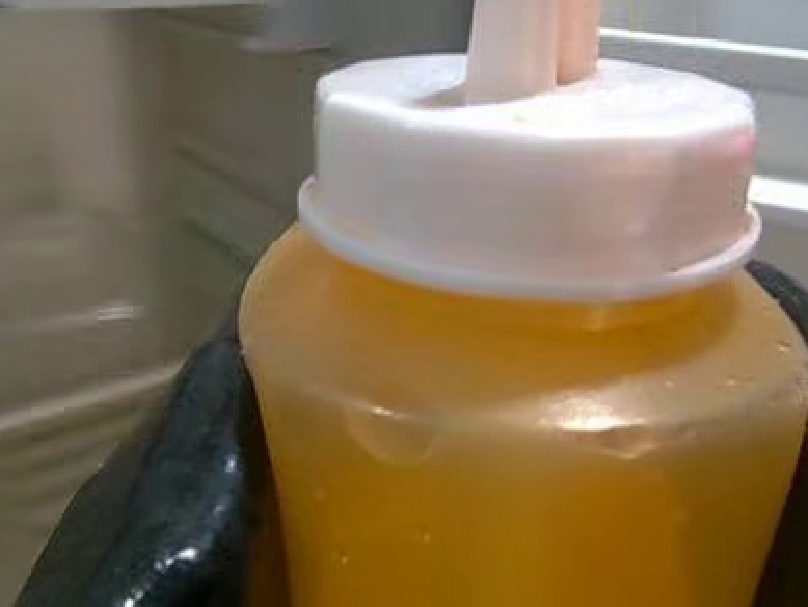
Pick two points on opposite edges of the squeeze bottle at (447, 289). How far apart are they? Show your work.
Physical size: about 4.1 cm
Opposite edges: (241, 310), (745, 261)
Apparent size = sqrt((745 - 241)^2 + (310 - 261)^2) = 506 px
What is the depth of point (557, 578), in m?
0.060
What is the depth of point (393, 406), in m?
0.058
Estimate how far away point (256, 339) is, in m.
0.067
